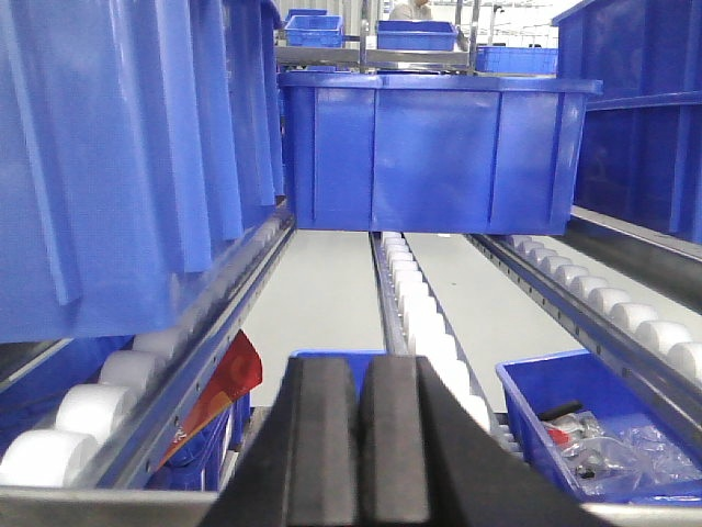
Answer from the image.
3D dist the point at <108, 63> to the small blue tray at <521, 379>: 90.9 cm
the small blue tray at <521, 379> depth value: 96.7 cm
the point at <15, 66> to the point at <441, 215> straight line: 48.2 cm
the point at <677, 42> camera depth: 61.4 cm
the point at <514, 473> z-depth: 7.2 cm
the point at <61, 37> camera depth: 20.7 cm
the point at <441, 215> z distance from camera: 62.4 cm
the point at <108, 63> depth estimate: 21.1 cm
